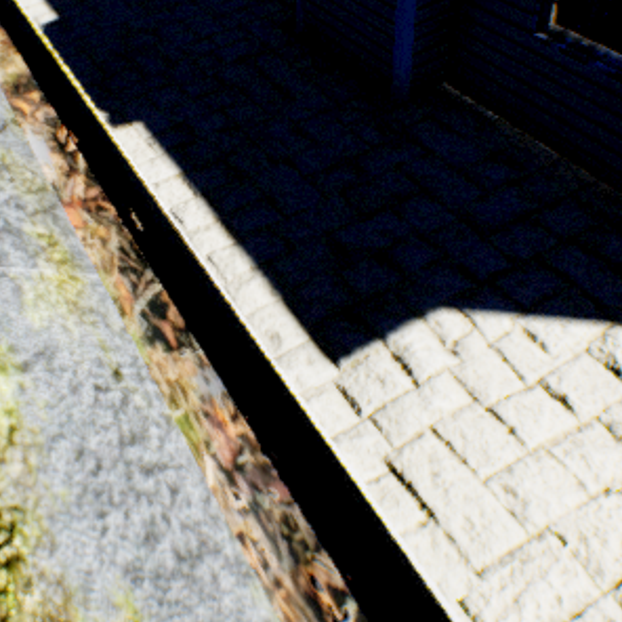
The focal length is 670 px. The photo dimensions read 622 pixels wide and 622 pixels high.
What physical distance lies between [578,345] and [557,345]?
0.14 meters

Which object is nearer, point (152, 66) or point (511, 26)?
point (511, 26)

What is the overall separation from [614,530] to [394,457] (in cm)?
127

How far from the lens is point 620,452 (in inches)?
185

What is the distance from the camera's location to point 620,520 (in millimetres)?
4458

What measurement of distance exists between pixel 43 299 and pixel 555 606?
395cm

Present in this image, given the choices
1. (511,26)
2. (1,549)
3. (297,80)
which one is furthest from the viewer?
(297,80)

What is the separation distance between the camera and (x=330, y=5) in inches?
288

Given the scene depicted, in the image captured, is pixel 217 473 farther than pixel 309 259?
No

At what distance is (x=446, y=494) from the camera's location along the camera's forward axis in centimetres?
454

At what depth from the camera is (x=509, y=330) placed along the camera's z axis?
530 cm

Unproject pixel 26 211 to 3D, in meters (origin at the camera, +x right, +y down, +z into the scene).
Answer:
(-0.50, -0.18, 1.11)

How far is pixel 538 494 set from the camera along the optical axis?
455 centimetres

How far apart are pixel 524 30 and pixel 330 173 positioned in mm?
2134

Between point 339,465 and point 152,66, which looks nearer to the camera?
point 339,465

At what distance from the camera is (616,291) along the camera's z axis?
18.1ft

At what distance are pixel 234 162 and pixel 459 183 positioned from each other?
216cm

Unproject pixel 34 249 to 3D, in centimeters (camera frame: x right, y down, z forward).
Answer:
(-45, -10, 104)

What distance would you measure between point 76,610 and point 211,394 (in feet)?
1.86

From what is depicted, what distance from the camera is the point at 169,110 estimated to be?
725 cm

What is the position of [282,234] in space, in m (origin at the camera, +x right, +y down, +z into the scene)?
(-0.27, -0.71, 5.98)

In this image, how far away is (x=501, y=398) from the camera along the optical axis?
4953 mm

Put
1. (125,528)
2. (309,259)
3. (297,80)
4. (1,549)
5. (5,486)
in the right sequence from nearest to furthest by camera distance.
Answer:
(1,549) < (5,486) < (125,528) < (309,259) < (297,80)
